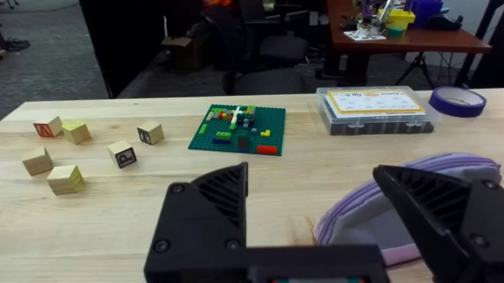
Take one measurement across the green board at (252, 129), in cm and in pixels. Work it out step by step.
Physical size ≈ 15.7 cm
Edges: (199, 125), (282, 132)
Apparent size = √((282 - 199)² + (132 - 125)²) = 83 px
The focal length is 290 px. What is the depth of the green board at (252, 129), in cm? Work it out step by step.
Distance from the camera = focal length × physical size / apparent size = 290 × 15.7 / 83 = 54.9 cm
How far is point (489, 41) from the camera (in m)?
2.31
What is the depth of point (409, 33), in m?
1.53
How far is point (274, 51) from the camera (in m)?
2.09
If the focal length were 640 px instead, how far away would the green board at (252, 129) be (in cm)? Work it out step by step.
Distance from the camera = focal length × physical size / apparent size = 640 × 15.7 / 83 = 121.1 cm
